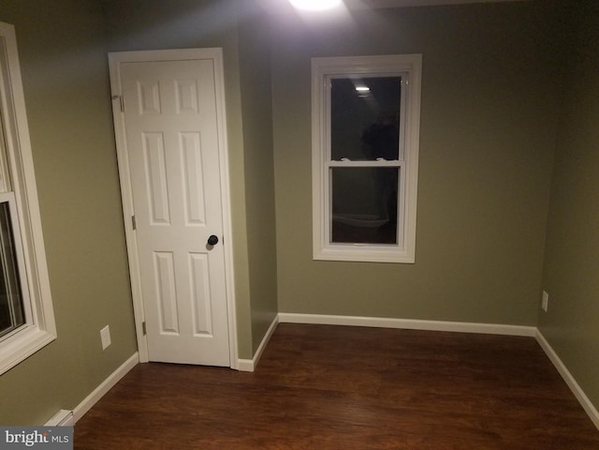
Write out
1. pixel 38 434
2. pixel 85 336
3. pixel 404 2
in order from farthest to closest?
pixel 404 2 → pixel 85 336 → pixel 38 434

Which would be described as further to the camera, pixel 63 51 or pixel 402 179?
pixel 402 179

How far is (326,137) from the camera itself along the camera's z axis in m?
3.44

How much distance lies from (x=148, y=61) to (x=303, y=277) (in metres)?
2.01

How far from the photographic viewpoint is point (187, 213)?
2795mm

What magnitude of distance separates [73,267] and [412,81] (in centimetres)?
258

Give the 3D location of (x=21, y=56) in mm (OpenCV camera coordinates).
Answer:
(-1283, -777, 1997)

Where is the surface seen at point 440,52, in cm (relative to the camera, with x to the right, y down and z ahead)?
(102, -124, 311)

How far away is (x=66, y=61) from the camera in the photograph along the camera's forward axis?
7.52ft

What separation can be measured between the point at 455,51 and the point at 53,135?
2.65 m

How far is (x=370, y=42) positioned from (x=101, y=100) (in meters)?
1.91

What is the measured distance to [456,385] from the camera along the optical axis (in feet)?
9.00

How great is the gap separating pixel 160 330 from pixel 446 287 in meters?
2.21

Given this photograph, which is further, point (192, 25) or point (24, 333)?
point (192, 25)

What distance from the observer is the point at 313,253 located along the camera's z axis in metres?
3.61

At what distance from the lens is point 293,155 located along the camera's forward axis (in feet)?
11.3

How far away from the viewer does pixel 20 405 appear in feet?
6.71

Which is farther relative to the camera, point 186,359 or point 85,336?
point 186,359

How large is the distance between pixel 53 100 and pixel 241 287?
4.94 feet

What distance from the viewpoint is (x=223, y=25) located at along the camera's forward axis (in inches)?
99.2

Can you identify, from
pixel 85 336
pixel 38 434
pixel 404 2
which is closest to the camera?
pixel 38 434

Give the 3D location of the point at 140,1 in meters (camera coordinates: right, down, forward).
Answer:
(-0.94, -1.32, 2.56)

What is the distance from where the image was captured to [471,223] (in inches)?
130
